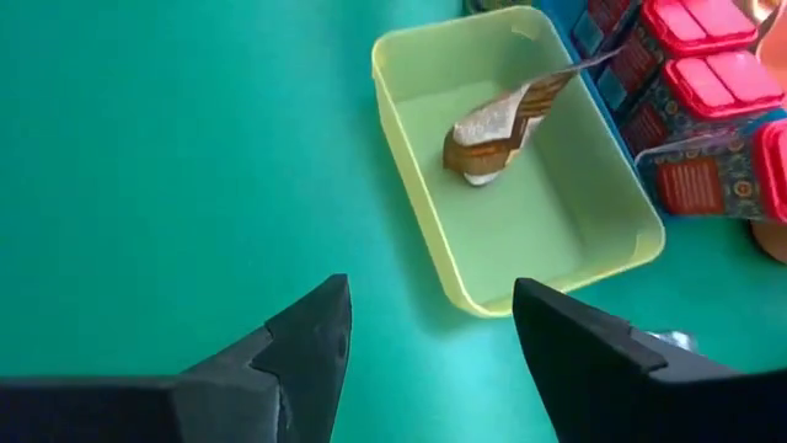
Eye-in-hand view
> From the wrist cam's point of view, where is the red container at (715, 91) relative to the gripper's aim, horizontally and vertically?
1. left: 178 mm, then down: 47 mm
2. right: 178 mm, then down: 47 mm
3. right: 178 mm, then up: 47 mm
4. left: 178 mm, then up: 47 mm
3
> How far is it, along the gripper's heading, from the fingertips to the red container at (715, 91)?
1. 153 mm
2. 87 mm
1
